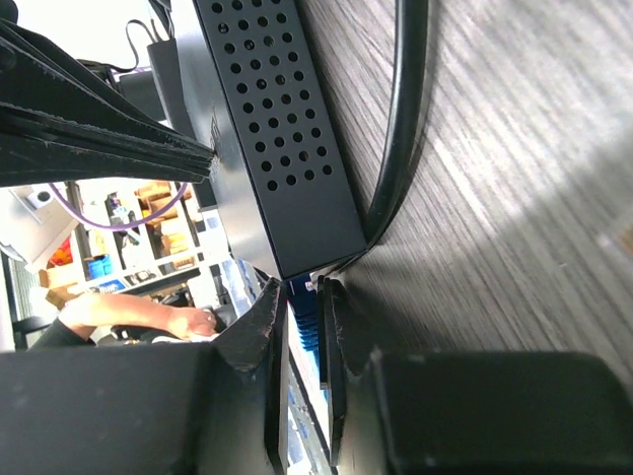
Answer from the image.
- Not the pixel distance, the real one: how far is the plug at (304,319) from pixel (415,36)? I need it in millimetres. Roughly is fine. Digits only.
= 97
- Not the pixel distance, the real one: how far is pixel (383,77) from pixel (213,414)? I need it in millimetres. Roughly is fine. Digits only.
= 69
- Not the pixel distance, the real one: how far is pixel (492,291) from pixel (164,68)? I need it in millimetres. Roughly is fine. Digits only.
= 248
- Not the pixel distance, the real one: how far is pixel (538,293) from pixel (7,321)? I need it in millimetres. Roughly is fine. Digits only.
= 3894
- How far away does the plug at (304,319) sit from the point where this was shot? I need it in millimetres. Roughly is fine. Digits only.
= 136
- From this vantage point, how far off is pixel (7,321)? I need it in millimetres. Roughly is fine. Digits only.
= 3043
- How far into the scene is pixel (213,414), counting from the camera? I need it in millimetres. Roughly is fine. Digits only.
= 42
